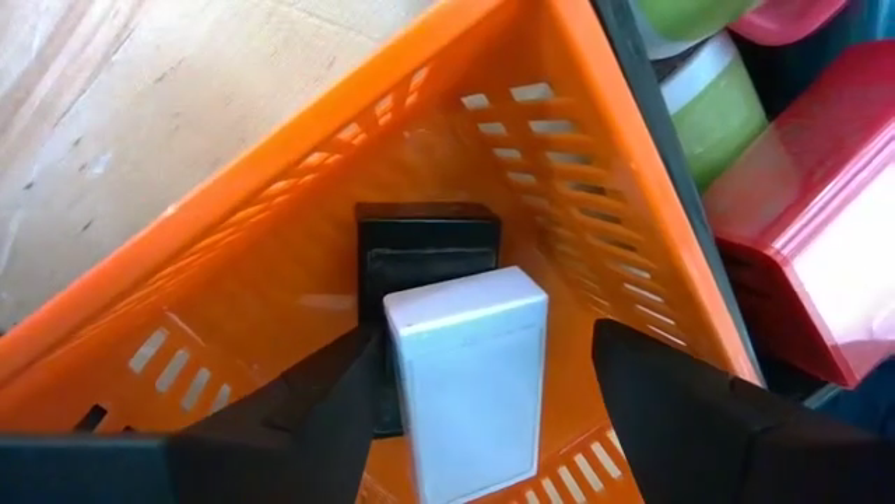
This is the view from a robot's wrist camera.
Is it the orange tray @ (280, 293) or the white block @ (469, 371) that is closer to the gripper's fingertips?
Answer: white block
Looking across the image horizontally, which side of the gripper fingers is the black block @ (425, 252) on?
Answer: left
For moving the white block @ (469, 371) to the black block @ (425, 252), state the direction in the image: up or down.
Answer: up
